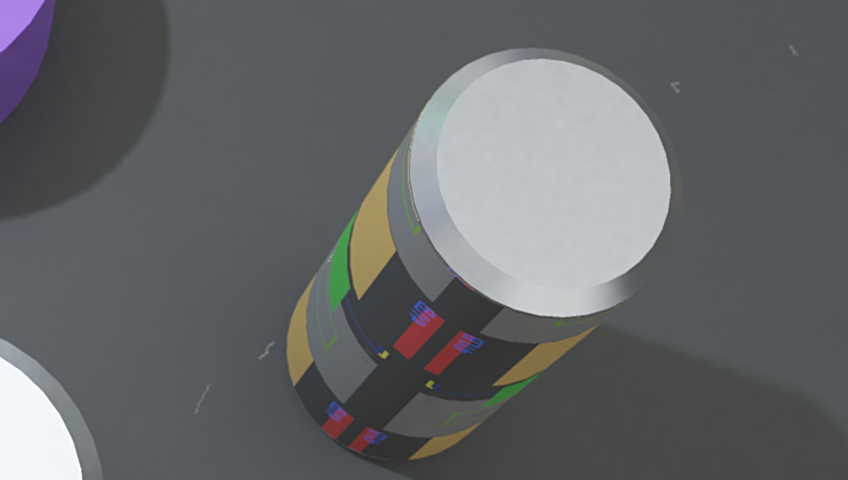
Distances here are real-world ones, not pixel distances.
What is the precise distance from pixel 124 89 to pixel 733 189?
0.162 metres

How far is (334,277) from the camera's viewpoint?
419mm

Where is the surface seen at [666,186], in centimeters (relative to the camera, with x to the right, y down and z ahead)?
(4.5, -1.0, 36.4)

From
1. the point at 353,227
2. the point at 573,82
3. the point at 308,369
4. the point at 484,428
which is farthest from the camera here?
the point at 484,428

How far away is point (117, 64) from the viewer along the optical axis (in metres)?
0.489

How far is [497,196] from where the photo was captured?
1.164 feet

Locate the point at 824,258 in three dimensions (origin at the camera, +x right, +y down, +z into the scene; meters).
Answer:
(0.107, 0.005, 0.521)

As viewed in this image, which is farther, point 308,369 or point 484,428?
point 484,428

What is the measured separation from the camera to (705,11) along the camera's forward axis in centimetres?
53.6

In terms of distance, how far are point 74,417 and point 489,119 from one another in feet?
0.302

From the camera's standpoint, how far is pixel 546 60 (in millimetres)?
366

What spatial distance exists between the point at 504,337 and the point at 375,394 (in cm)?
6.5

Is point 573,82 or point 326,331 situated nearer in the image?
point 573,82

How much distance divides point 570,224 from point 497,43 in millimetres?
168

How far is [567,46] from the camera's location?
1.712 ft

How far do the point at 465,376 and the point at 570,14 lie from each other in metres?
0.160

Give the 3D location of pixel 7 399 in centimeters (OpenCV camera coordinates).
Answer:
(-7.1, 2.7, 33.4)

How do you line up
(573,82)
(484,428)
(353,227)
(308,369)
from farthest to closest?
(484,428), (308,369), (353,227), (573,82)

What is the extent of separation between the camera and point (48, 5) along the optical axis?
0.449 m

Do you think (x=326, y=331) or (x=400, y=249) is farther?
(x=326, y=331)

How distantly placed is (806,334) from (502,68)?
0.181 m

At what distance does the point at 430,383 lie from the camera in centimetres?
40.5

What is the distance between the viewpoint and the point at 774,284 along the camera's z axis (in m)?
0.515
